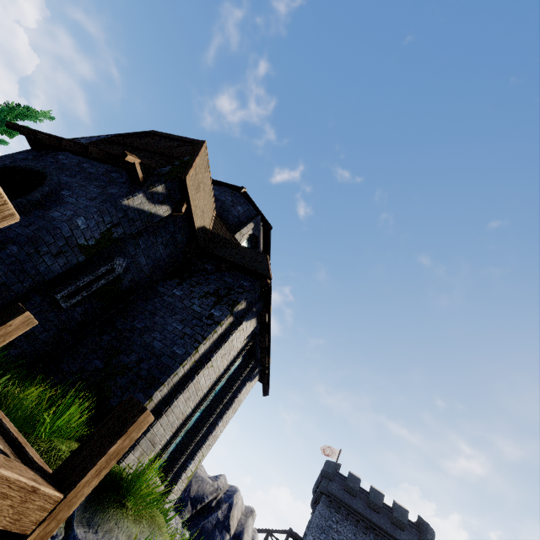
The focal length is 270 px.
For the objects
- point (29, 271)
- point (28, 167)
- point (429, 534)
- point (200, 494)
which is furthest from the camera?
point (429, 534)

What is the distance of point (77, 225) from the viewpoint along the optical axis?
20.1 ft

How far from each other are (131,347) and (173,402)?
184 centimetres

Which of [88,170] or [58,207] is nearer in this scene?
[58,207]

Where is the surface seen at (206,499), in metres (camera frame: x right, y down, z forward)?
(-2.36, 8.53, 10.02)

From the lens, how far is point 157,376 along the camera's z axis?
21.3ft

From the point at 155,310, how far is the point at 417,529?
121 feet

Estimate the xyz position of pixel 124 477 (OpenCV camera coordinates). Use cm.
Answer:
(-243, 347, 451)

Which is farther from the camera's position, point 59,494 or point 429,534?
point 429,534

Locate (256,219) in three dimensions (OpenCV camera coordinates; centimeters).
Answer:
(-72, -276, 1484)

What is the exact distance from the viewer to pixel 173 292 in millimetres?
8633

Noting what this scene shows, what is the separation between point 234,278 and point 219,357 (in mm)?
2618

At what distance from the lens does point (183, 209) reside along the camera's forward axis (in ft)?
26.5

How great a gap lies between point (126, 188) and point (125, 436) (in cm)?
630

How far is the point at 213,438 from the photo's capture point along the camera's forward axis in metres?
9.78

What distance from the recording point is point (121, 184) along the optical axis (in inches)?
298

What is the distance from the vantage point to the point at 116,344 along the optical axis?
7.16 m

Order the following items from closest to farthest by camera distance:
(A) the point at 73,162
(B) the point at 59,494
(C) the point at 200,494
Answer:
1. (B) the point at 59,494
2. (A) the point at 73,162
3. (C) the point at 200,494

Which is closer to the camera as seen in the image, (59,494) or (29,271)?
(59,494)

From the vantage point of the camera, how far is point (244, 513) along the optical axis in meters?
11.5

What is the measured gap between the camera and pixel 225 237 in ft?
40.5

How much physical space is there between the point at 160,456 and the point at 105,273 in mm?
5159

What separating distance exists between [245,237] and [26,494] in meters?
12.8
